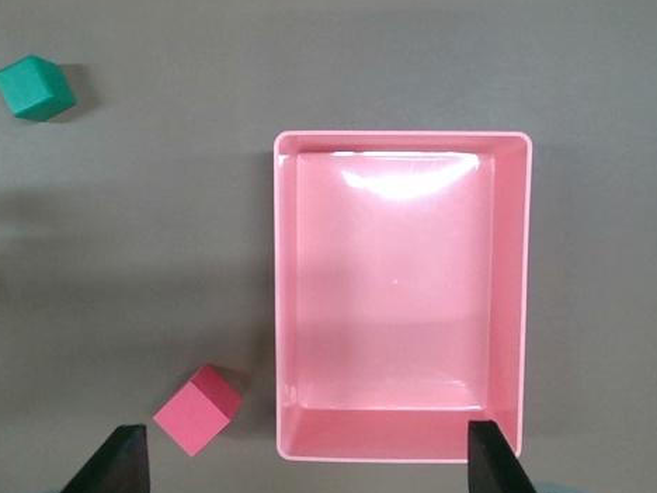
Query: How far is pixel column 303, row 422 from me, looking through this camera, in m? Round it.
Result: 0.61 meters
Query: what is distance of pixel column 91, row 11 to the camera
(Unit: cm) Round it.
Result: 60 centimeters
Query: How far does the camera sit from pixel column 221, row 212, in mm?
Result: 619 millimeters
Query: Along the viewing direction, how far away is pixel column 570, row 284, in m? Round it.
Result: 0.60 meters
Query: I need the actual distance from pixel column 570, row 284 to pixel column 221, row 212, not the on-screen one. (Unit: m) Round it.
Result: 0.40 meters
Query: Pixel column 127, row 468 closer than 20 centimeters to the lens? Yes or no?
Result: Yes
